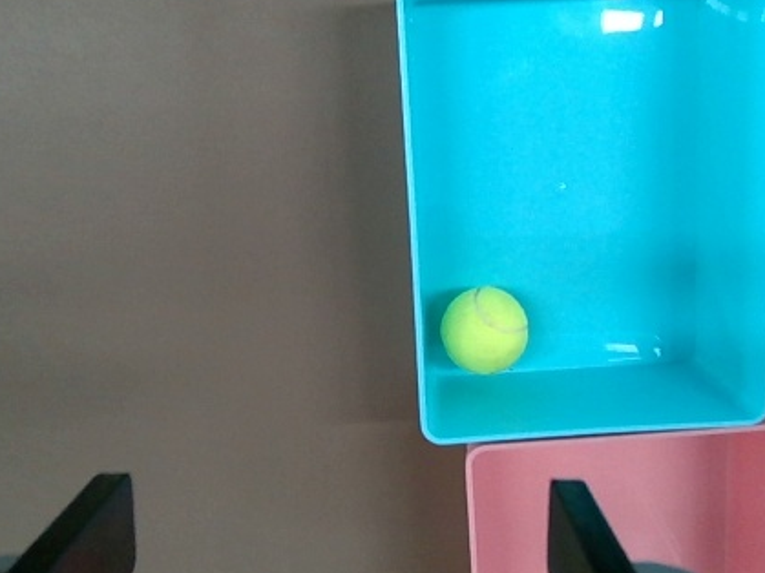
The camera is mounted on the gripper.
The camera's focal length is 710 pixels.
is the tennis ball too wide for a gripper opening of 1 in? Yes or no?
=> yes
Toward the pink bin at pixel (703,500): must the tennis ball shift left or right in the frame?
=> right
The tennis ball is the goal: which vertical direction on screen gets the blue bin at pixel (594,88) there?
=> down
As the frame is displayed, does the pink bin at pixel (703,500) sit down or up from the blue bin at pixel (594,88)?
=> down
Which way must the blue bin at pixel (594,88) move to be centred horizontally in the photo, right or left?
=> left
